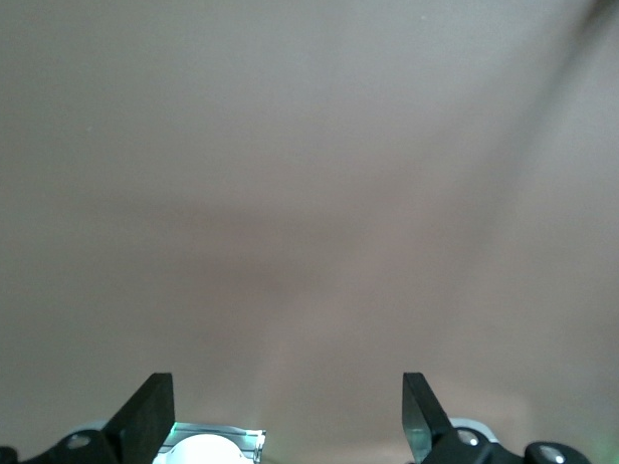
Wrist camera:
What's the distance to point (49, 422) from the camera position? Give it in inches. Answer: About 26.8 inches from the camera.
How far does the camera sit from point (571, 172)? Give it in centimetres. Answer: It's roughly 66.4 centimetres from the lens.
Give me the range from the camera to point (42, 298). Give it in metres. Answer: Somewhere near 0.621 metres.
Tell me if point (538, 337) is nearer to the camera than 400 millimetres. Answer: no
